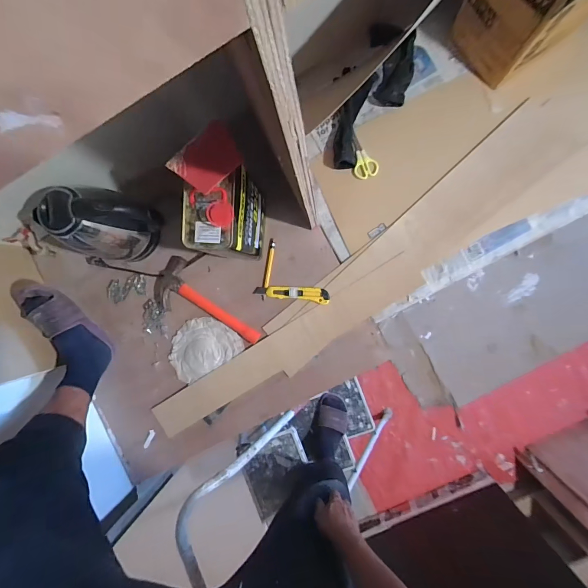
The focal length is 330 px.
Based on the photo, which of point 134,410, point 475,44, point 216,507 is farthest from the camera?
point 216,507

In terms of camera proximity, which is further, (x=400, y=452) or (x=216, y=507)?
(x=400, y=452)

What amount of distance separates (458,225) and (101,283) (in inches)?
32.95

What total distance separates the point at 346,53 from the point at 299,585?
1.083m

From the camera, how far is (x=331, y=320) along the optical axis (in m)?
0.741

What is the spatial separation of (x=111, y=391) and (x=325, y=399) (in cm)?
66.5

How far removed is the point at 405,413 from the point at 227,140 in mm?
1414

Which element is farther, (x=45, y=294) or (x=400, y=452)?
(x=400, y=452)

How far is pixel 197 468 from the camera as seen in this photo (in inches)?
57.24

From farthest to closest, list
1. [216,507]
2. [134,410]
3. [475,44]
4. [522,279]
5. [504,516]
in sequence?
[522,279] → [504,516] → [216,507] → [134,410] → [475,44]

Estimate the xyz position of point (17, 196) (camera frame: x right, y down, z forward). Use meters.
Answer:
(-0.580, -0.204, 0.684)

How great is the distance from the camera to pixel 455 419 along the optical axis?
143.8cm

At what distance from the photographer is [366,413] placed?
132.8cm

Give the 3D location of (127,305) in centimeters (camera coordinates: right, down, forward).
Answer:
(-40.7, 2.8, 79.9)

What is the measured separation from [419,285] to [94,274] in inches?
30.46

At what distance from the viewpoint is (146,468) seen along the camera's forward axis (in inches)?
31.53

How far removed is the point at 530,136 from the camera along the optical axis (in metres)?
0.690

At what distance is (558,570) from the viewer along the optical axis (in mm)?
885

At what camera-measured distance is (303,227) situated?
737mm

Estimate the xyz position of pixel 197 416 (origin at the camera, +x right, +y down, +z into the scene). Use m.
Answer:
(-0.228, 0.290, 0.774)

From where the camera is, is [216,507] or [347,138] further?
[216,507]

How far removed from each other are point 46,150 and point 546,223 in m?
0.829

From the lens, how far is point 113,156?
68.8 centimetres
